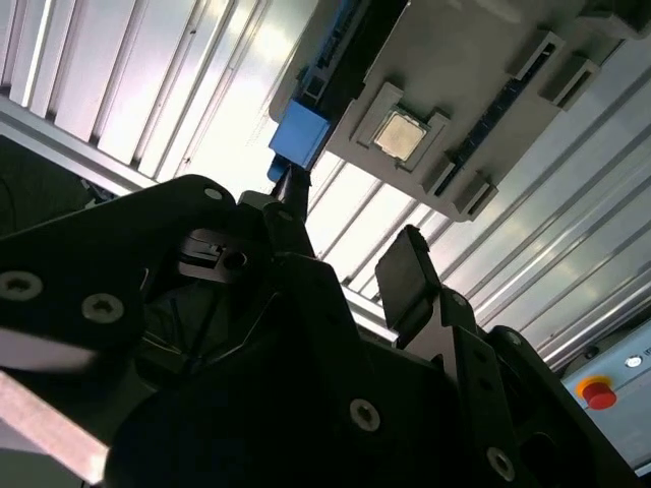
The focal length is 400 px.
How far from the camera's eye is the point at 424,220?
0.39m

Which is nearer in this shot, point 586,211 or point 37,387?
point 37,387

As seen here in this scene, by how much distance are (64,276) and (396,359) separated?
0.224 ft

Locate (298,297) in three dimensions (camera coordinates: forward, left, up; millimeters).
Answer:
(84, 5, -12)

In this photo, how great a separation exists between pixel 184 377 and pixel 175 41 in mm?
325

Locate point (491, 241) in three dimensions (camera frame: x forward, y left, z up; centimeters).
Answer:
(39.9, -16.6, -0.1)

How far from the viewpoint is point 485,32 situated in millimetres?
298

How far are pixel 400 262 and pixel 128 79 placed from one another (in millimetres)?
306

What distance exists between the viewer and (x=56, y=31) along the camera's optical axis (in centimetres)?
31.8

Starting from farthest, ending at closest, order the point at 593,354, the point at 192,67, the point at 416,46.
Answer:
1. the point at 593,354
2. the point at 192,67
3. the point at 416,46

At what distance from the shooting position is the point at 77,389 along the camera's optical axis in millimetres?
63

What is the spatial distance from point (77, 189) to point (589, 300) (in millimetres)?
1420

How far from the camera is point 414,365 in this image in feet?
0.30

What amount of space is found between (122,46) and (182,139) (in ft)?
0.28

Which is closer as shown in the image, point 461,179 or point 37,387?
point 37,387

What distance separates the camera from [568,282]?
1.374ft

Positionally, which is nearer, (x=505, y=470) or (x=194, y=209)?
(x=505, y=470)

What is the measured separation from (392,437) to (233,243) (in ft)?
0.20

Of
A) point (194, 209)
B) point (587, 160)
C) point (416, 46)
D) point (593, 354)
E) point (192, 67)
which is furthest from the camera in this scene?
point (593, 354)

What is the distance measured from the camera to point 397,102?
0.32 meters

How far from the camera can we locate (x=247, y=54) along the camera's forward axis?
321 mm

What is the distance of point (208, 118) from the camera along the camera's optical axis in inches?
13.77

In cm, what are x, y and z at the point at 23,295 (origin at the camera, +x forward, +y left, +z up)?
(6.2, 4.7, -0.9)
